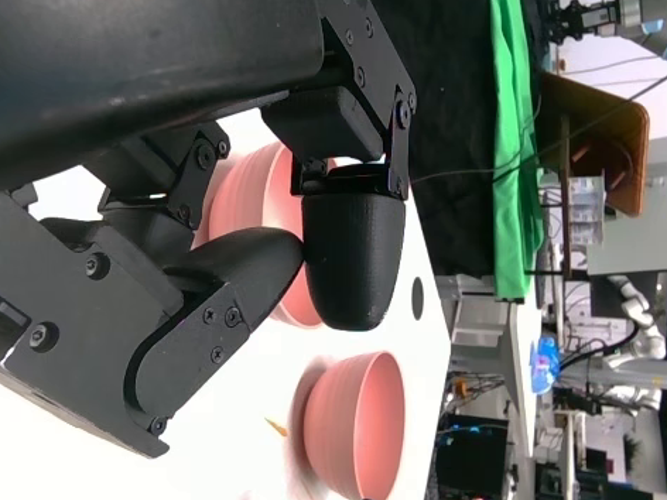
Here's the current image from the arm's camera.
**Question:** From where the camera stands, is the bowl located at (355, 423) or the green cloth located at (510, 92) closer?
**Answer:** the bowl

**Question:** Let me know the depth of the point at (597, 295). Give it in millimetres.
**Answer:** about 3016 mm

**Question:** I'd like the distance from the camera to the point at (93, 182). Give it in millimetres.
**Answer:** about 265 mm

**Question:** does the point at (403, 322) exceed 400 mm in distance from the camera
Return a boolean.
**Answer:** true

